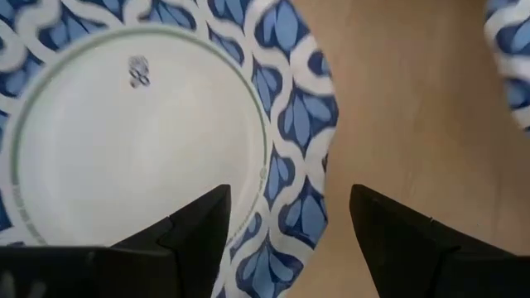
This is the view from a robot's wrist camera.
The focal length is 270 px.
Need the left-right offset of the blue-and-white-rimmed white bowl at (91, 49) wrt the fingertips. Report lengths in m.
0.103 to the left
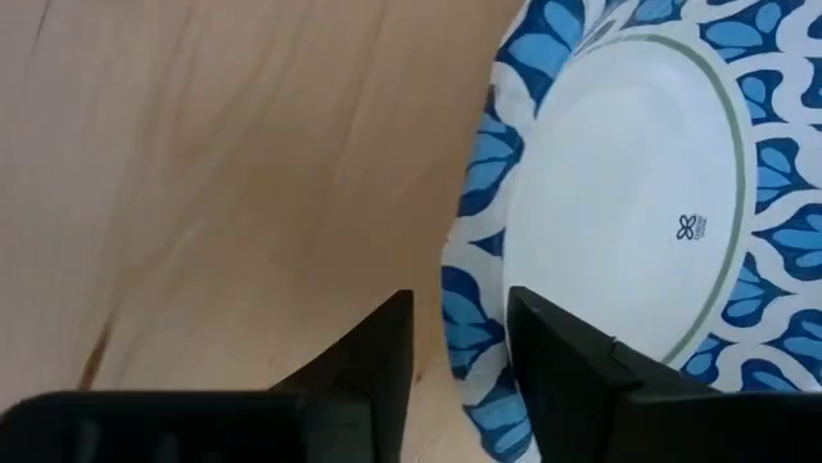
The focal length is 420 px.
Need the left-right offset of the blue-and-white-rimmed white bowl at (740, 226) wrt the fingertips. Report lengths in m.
0.125 to the right
